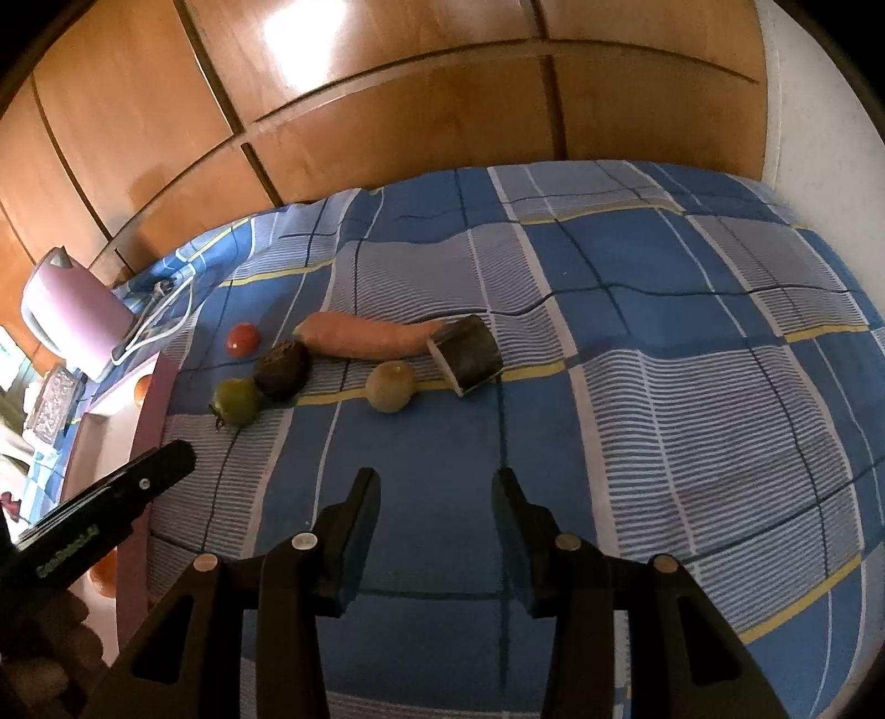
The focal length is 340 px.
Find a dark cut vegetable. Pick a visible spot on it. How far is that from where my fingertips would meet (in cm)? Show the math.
Where the fingertips would meet: pixel (438, 479), depth: about 12.9 cm
Dark cut vegetable: pixel (465, 353), depth: about 15.6 cm
Forward = object depth - fingertip depth = 15.6 - 12.9 = 2.7 cm
Right of the fingertips: about 1.3 cm
Down from the fingertips: about -5.2 cm
Total distance = sqrt(forward^2 + right^2 + down^2) = sqrt(2.7^2 + 1.3^2 + (-5.2)^2) = 6.0 cm
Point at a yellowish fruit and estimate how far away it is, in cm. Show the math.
Position in the image: (391, 383)
Opposite edges: (365, 386), (416, 386)
Size in pixels = 416 - 365 = 51 px
True size: about 2.7 cm
Depth = focal length * true size / size in pixels = 340 * 2.7 / 51 = 18.0 cm
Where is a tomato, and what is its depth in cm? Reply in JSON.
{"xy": [244, 338], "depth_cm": 24.1}
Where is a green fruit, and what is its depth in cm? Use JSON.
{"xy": [235, 405], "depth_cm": 19.0}
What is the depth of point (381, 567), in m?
0.130
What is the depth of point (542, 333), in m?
0.181
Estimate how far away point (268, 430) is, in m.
0.197
